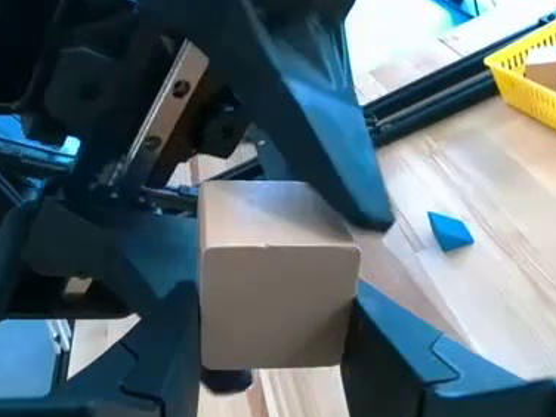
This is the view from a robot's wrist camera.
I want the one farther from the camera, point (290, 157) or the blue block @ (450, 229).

The blue block @ (450, 229)

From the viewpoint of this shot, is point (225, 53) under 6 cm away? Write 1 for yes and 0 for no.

0

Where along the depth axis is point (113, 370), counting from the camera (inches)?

Approximately 2.5 in

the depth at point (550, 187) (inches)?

Approximately 19.0 in

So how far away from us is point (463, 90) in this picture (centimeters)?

Approximately 61.0 cm

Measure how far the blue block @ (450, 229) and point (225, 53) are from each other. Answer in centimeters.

Approximately 39.8 cm

